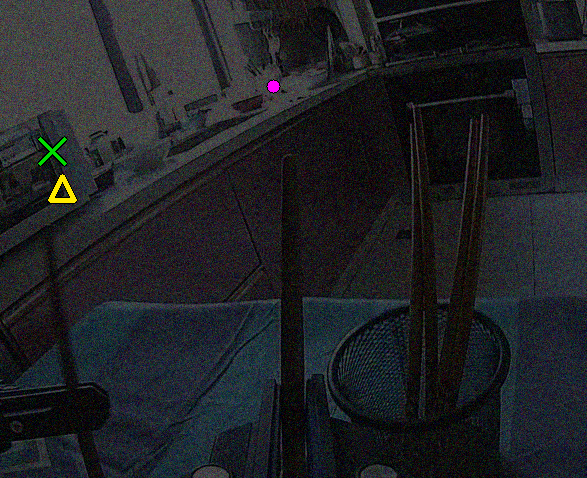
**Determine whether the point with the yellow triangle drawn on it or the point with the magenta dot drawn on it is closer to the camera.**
the point with the yellow triangle drawn on it

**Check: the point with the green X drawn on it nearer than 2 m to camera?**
Yes

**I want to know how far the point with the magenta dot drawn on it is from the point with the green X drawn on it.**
About 1.44 m.

